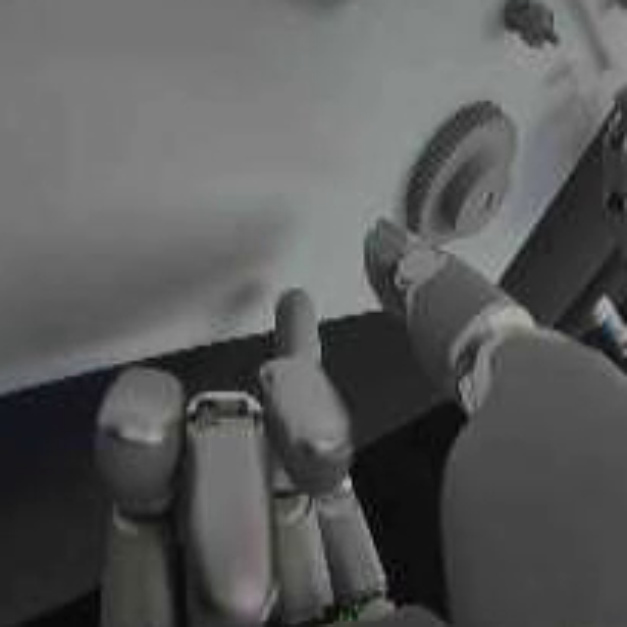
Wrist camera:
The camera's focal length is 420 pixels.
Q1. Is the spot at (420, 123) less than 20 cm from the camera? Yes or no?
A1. yes

